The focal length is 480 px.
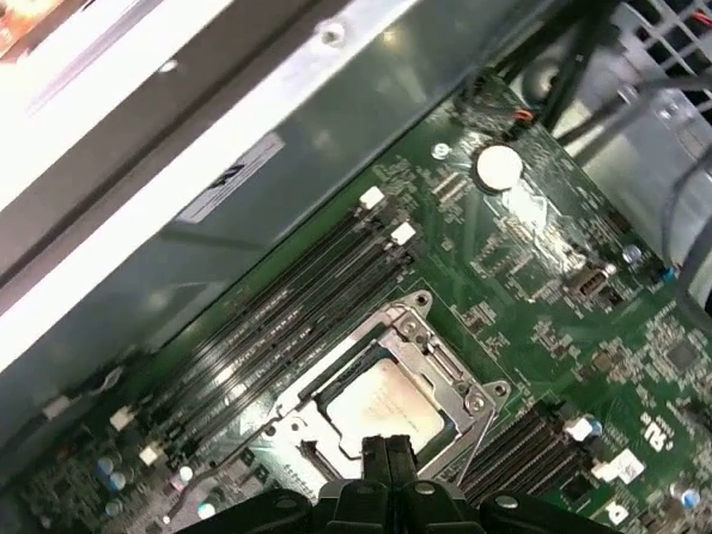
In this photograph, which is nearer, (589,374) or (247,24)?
(247,24)

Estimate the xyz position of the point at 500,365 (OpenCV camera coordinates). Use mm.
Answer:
(68, 46, 221)

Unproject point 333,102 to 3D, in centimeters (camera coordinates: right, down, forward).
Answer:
(-0.6, -4.1, 11.9)

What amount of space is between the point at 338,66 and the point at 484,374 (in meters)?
0.180

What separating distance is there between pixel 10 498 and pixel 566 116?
316 mm

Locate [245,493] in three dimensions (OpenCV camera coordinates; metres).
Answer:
(-0.051, 0.104, 0.217)

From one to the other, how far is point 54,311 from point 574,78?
237 millimetres

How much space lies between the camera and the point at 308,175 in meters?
0.165

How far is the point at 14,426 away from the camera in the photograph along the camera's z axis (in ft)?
0.537

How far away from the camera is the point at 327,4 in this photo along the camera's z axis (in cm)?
7.1

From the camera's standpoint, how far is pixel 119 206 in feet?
0.239

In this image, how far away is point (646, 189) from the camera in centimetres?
23.2

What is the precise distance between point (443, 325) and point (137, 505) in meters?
0.170

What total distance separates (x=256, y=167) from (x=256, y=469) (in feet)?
0.524

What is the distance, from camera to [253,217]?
156 millimetres

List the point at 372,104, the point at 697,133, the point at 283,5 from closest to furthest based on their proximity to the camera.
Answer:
the point at 283,5
the point at 372,104
the point at 697,133

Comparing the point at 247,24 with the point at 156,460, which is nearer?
the point at 247,24

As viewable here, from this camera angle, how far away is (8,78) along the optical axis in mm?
245

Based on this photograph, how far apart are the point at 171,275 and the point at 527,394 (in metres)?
0.166

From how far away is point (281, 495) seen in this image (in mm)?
105

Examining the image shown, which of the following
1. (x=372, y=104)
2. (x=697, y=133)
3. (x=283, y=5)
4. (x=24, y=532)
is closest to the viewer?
(x=283, y=5)

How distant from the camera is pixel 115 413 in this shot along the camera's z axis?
0.679 feet

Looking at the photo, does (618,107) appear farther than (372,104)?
Yes
